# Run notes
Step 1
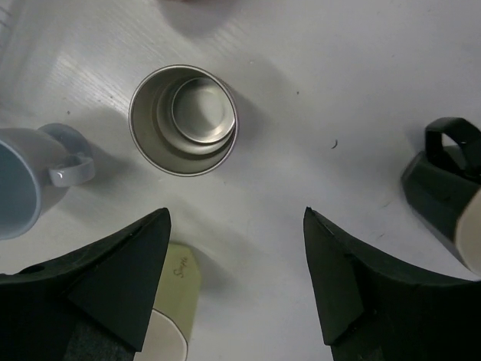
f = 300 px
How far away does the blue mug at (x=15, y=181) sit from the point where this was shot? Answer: 24.2 cm
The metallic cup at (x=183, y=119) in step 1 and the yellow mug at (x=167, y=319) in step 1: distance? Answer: 17.6 cm
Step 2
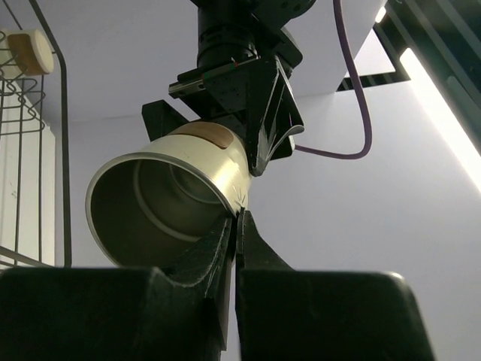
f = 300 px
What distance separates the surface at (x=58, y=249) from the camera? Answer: 66.0 cm
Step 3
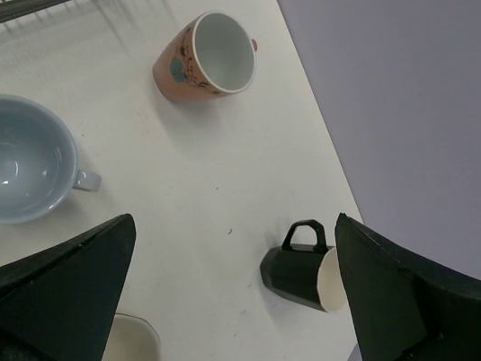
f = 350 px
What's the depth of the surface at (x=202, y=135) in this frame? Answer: 45.2 cm
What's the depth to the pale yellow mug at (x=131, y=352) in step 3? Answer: 28.1 cm
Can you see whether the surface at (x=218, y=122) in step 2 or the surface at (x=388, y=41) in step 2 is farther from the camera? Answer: The surface at (x=388, y=41) in step 2
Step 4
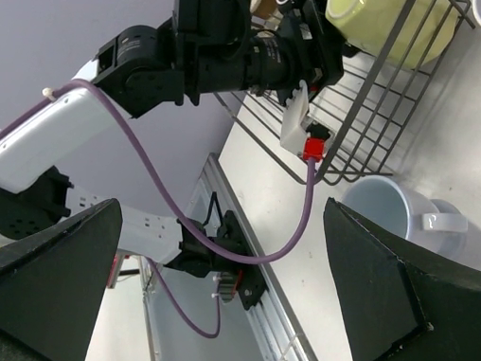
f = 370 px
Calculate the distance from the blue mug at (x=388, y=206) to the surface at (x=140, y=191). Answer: 67.0 cm
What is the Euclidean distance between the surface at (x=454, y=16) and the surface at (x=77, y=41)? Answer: 61.1 cm
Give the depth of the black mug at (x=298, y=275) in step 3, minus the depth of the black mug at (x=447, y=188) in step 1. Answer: 23.3 cm
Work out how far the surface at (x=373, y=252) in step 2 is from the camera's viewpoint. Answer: 75.7 cm
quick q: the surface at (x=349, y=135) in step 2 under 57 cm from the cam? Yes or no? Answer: No
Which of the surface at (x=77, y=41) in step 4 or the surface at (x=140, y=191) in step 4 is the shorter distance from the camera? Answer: The surface at (x=77, y=41) in step 4
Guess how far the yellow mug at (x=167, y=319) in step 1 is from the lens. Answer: 23.4 cm
